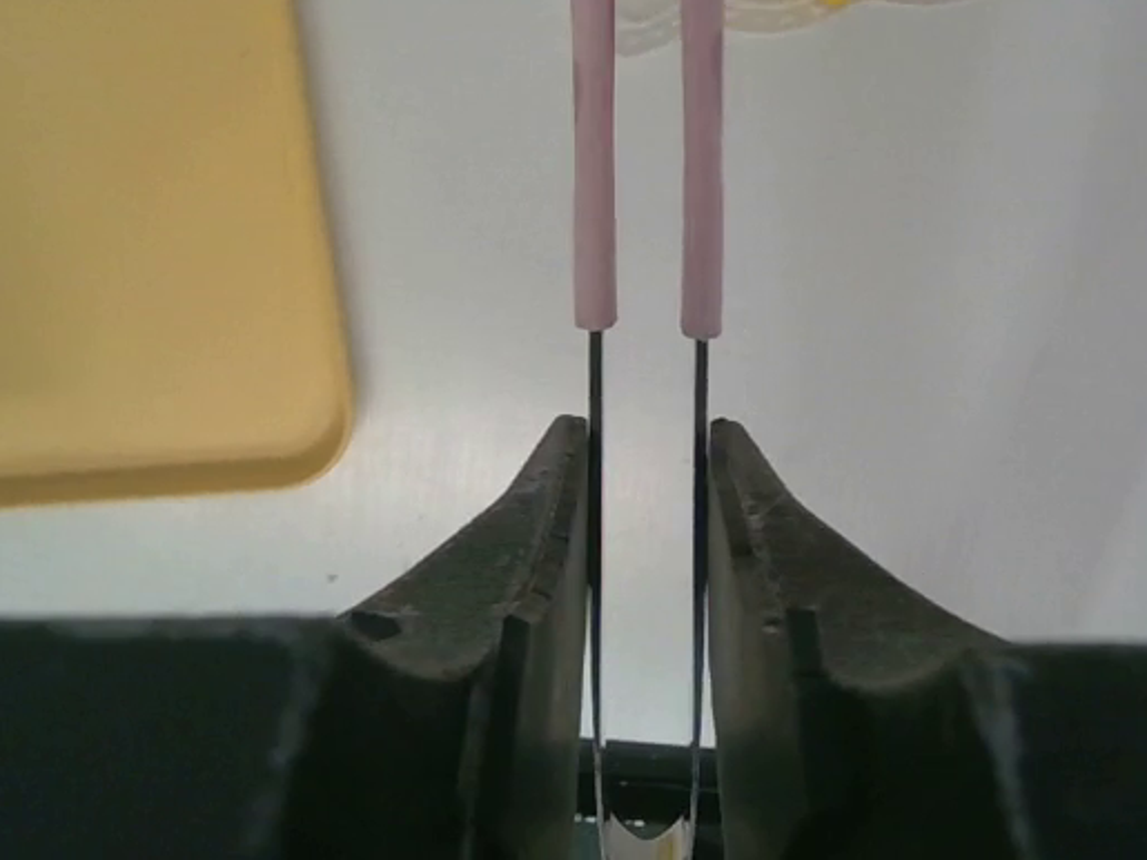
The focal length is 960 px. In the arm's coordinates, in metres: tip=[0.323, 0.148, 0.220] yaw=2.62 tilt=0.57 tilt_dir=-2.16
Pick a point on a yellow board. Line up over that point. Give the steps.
Yellow board: at (21, 259)
Where the gripper would land: (630, 190)
Offset right in the picture ≈ -0.222 m
Offset up in the picture ≈ -0.025 m
Picture right, in the arm's axes = (cos(yaw), sin(yaw)) = (cos(2.62), sin(2.62)) = (-0.867, 0.498)
Picture up, in the arm's axes = (-sin(yaw), cos(yaw)) = (-0.498, -0.867)
Move = offset right * picture right + offset up * picture up = -0.222 * (-0.867, 0.498) + (-0.025) * (-0.498, -0.867) = (0.205, -0.089) m
New position = tip + move = (0.323, 0.148) + (0.205, -0.089) = (0.528, 0.059) m
Length of the move = sqrt(0.205^2 + (-0.089)^2) = 0.223 m
Lined up to begin with (within 0.02 m)? 0.223 >= 0.02, so no
